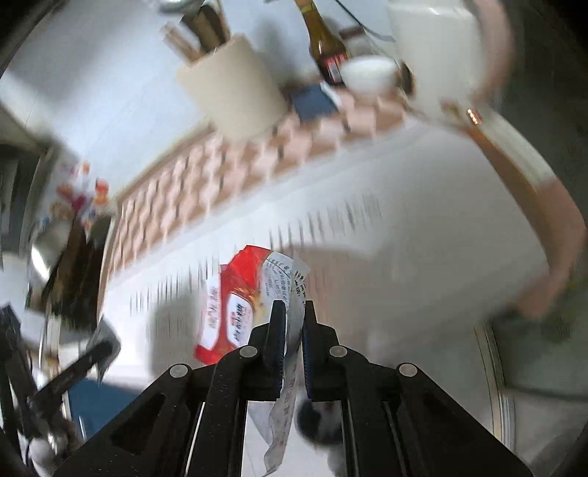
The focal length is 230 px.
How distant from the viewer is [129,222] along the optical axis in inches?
21.13

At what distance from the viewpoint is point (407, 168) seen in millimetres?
248

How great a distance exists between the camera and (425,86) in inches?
8.76

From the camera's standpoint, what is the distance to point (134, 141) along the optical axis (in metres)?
0.47

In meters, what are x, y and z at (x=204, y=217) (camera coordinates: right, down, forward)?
(-0.151, -0.056, 0.369)

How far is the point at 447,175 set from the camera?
221 mm

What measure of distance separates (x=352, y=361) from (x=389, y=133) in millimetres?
322

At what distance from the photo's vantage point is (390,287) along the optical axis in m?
0.21

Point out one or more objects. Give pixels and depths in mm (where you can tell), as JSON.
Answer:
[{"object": "cream holder", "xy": [235, 84], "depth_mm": 313}, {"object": "red snack bag", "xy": [235, 294]}]

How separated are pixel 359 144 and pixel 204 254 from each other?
285mm

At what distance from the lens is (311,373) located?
69 millimetres

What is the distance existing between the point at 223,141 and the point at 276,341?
0.50 meters

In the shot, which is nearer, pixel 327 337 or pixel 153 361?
pixel 327 337

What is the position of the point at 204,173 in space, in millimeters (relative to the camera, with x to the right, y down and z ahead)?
(-185, -161, 436)

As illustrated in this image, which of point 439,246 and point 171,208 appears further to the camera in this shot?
point 171,208

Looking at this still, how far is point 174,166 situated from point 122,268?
0.999 feet

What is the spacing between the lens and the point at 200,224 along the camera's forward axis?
365mm
